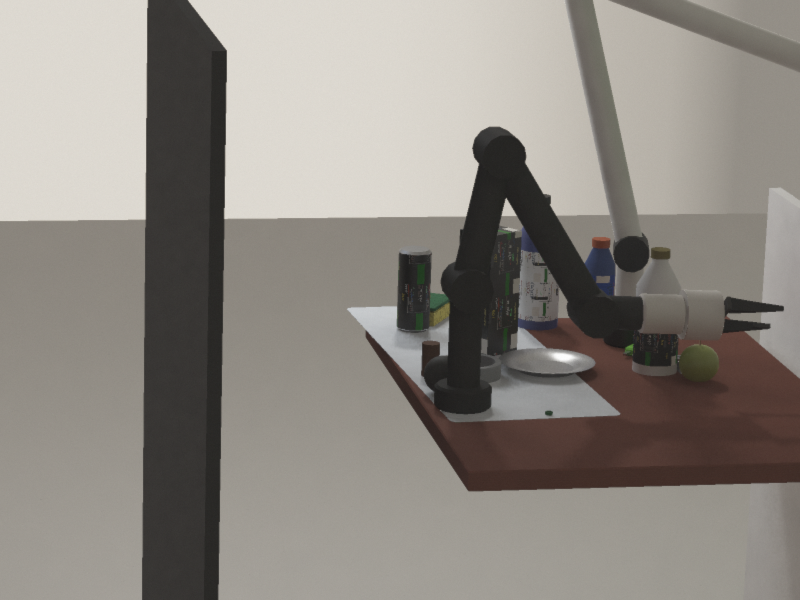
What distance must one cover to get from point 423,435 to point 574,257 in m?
2.603

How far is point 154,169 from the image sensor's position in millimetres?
4454

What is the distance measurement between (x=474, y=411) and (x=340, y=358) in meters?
3.228

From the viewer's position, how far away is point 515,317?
14.872ft

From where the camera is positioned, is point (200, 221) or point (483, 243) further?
point (483, 243)

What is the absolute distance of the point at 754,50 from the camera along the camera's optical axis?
449.0 cm

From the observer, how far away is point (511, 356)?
4.470m

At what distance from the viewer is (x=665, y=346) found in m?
4.422

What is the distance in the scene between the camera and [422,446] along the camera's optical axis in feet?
21.903

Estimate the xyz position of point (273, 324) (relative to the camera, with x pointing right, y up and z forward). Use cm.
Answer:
(-34.0, -6.6, 772.6)

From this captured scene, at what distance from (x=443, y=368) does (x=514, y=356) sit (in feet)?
0.775

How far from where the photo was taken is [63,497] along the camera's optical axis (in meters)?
6.227

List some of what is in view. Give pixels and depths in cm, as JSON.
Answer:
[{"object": "can", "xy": [414, 289], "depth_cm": 461.8}]

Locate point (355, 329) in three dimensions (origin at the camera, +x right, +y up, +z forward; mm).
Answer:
(-119, -79, 7701)

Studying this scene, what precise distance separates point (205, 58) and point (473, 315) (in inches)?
25.02

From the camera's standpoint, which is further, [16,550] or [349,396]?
[349,396]

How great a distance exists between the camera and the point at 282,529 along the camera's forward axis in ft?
19.889
